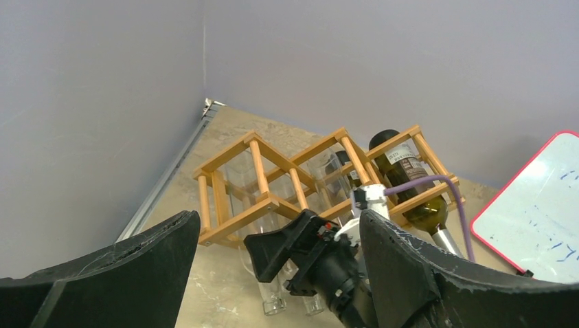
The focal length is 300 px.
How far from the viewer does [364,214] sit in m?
0.142

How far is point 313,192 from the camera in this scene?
0.572m

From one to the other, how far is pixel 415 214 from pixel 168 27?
1.852 ft

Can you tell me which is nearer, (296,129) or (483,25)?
(483,25)

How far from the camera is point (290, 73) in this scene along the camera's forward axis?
732 mm

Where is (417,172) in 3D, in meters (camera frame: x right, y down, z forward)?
(0.230, 0.016, 0.526)

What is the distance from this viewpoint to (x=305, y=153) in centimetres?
50.2

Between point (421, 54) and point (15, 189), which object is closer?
point (15, 189)

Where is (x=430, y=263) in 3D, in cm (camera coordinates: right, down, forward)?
(3.9, 2.7, 8.0)

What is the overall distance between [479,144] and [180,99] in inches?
29.38

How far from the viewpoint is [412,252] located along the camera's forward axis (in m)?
0.089

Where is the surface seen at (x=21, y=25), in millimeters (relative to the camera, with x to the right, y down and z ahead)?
(-263, -136, 294)

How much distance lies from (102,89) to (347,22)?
475 millimetres

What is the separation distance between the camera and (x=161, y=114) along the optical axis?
623mm

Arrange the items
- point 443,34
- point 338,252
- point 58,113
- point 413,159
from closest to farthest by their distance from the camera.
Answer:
point 338,252, point 58,113, point 413,159, point 443,34

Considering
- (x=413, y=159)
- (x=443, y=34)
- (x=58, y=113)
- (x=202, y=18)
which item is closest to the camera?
(x=58, y=113)

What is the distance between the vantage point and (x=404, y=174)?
53.3 centimetres

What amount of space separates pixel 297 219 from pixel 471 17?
532mm

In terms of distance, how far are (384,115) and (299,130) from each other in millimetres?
231

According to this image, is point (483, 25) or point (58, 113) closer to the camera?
point (58, 113)

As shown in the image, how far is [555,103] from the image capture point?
0.630m

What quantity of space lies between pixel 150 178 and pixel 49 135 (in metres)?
0.285

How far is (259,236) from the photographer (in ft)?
1.237
